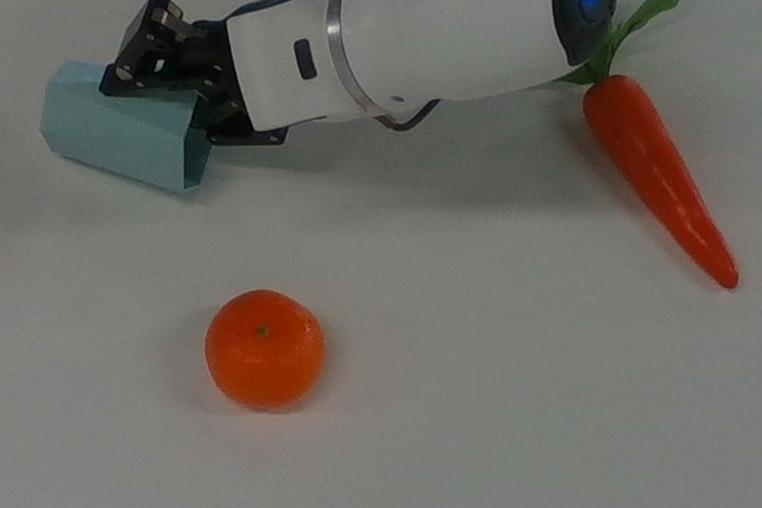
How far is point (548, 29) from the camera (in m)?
0.654
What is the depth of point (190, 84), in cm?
83.3
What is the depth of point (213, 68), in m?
0.821
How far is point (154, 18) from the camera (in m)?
0.802
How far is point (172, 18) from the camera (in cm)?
80.8
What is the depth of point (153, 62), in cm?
86.2
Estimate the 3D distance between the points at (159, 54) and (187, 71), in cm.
4.0
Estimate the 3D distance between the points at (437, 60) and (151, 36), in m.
0.199
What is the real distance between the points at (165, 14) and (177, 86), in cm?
5.1
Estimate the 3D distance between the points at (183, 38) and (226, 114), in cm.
6.4
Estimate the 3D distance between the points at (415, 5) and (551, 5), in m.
0.074
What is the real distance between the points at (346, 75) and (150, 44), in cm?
14.7
